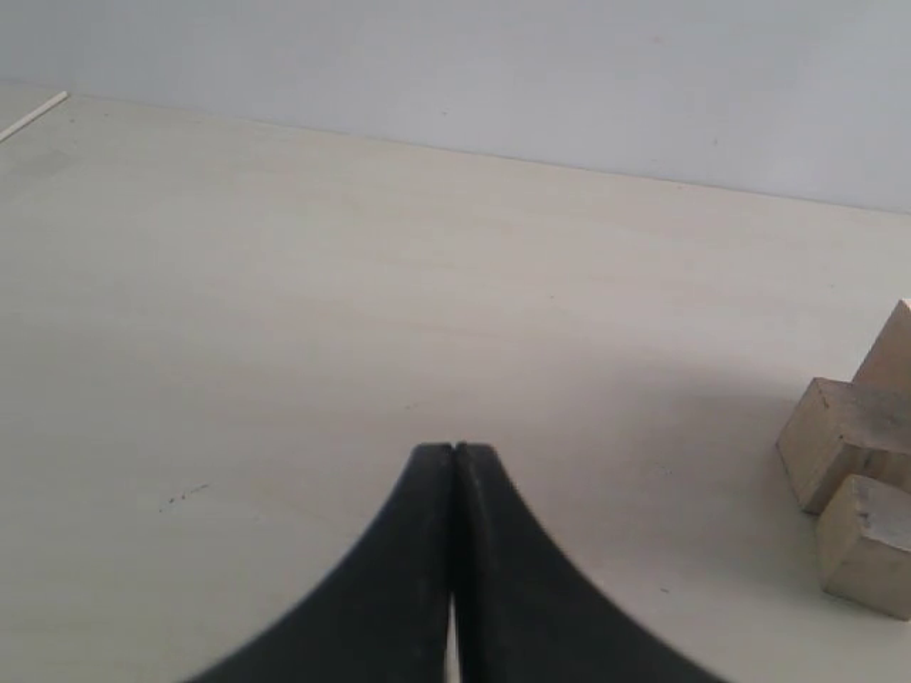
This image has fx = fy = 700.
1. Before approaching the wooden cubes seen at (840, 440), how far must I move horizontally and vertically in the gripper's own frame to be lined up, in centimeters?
It's 18.0cm to the right and 10.2cm down in the gripper's frame.
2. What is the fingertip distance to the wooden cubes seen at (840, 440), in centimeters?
Around 28.0cm to the wooden cubes seen at (840, 440).
